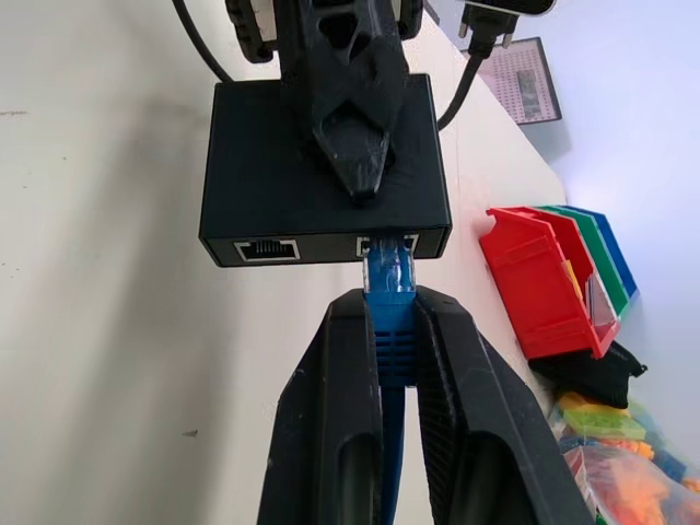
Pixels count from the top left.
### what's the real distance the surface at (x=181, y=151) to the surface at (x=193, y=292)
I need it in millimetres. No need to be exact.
80 mm

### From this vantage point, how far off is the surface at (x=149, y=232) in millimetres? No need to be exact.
203 mm

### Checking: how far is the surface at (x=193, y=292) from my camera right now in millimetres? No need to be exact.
209 mm

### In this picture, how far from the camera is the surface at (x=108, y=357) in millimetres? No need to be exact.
172 mm

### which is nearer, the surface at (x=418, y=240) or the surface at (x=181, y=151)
The surface at (x=418, y=240)

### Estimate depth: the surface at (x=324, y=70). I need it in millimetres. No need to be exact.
103 mm

